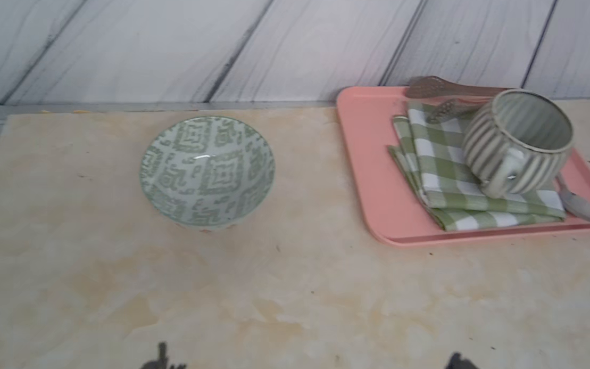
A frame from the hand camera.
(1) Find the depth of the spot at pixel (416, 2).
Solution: The distance between the lens and the spot at pixel (416, 2) is 38.9 cm.
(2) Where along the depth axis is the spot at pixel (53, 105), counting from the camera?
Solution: Along the camera's viewing axis, the spot at pixel (53, 105) is 38.3 cm out.
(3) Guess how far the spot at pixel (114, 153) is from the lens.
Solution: The spot at pixel (114, 153) sits 39.1 cm from the camera.
